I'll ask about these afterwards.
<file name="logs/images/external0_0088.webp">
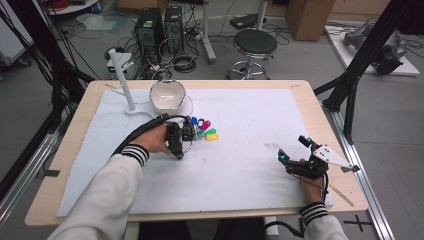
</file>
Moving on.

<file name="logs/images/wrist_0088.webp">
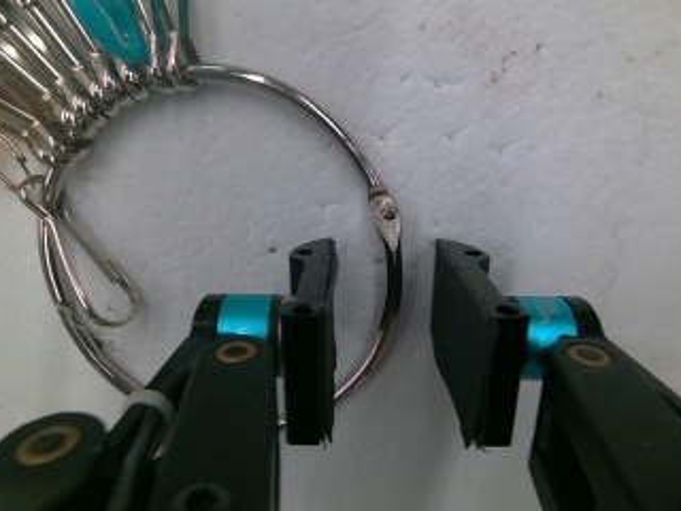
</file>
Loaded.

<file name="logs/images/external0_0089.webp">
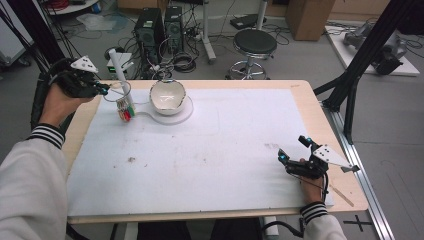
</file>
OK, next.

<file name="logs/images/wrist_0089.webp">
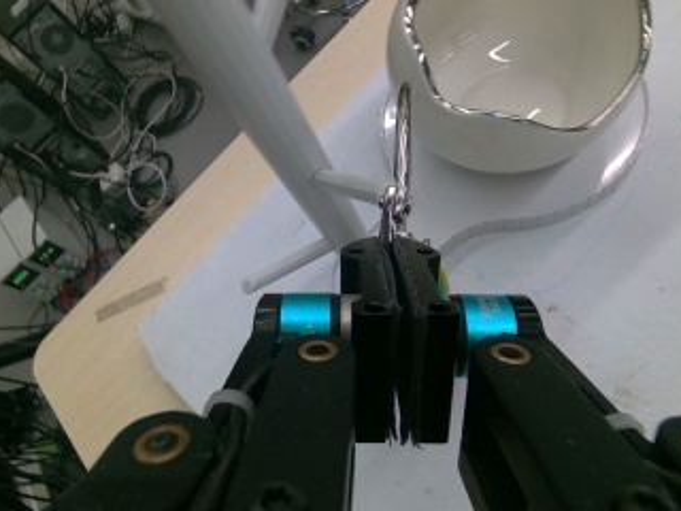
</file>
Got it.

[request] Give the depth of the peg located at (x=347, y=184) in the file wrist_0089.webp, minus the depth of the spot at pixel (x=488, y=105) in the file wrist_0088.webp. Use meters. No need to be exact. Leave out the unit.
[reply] 0.06
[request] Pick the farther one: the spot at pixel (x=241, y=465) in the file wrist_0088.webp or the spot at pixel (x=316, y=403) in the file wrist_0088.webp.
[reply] spot at pixel (x=316, y=403) in the file wrist_0088.webp
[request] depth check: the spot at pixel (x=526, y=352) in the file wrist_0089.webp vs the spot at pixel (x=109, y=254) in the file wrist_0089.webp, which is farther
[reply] spot at pixel (x=109, y=254) in the file wrist_0089.webp
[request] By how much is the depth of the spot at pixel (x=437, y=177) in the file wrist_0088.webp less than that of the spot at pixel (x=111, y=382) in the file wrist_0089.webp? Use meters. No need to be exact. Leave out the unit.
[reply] 0.24
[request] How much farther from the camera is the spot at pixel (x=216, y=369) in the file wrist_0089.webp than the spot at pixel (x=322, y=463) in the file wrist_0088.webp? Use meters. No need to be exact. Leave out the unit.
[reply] 0.18
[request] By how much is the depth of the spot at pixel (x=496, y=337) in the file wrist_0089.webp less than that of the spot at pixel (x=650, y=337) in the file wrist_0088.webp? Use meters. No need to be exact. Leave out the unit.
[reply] 0.03
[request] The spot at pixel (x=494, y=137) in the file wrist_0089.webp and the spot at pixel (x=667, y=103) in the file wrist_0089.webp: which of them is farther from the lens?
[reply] spot at pixel (x=667, y=103) in the file wrist_0089.webp
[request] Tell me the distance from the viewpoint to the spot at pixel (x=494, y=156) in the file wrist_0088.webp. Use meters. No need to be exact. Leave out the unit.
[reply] 0.10
